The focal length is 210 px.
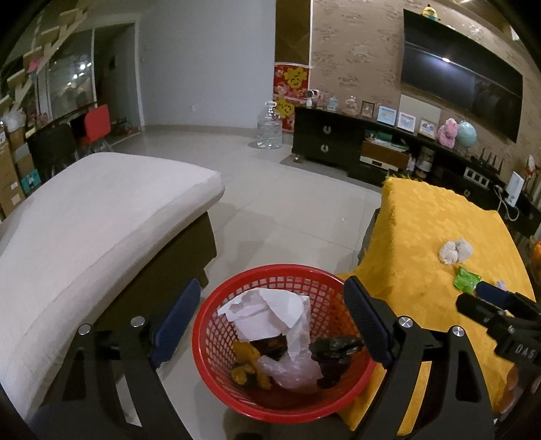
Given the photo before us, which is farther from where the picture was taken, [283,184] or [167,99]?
[167,99]

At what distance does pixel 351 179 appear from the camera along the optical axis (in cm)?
138.1

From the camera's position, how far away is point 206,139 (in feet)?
6.75

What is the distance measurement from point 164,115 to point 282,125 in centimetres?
191.5

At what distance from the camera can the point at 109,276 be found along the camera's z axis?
0.26 m

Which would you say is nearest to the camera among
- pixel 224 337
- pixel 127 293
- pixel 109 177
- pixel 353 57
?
pixel 224 337

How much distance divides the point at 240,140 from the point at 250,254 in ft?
5.01

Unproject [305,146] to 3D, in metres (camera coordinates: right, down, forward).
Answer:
(0.254, -0.576, 1.436)

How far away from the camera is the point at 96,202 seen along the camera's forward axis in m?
0.35

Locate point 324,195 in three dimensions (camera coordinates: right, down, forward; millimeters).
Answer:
(315, -178, 1201)

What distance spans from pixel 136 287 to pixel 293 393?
0.36m

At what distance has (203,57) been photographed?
1.72 meters

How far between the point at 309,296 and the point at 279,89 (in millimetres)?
1908

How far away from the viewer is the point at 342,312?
0.853ft

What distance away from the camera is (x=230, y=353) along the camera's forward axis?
0.26m

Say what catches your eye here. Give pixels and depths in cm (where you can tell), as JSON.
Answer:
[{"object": "white cushioned bench", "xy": [94, 230], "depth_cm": 28.6}, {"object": "red mesh basket", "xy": [216, 325]}, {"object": "dark TV cabinet", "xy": [338, 142], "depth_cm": 131.9}, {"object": "water jug", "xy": [268, 127]}]

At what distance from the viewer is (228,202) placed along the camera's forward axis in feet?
3.73

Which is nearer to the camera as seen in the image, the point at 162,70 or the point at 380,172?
the point at 380,172
